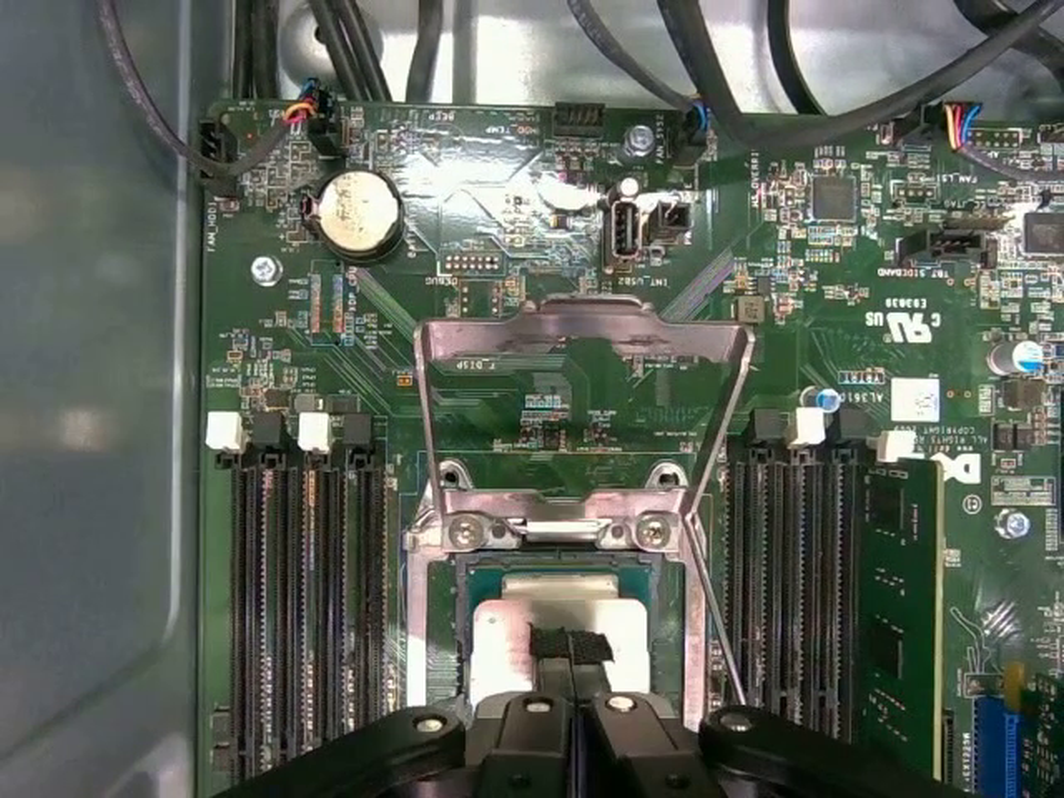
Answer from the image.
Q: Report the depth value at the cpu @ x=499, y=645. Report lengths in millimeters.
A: The camera is 157 millimeters from the cpu @ x=499, y=645.
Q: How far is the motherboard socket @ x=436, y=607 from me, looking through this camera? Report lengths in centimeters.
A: 16.6 centimeters from the camera.
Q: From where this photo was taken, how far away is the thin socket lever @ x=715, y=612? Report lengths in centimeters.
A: It's about 16.9 centimeters away.
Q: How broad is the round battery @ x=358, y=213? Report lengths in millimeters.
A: It measures about 22 millimeters.
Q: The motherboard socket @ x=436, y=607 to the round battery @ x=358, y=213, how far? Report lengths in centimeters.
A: About 10.0 centimeters.
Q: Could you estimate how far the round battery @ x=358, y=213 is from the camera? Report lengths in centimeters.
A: I'd say 16.2 centimeters.
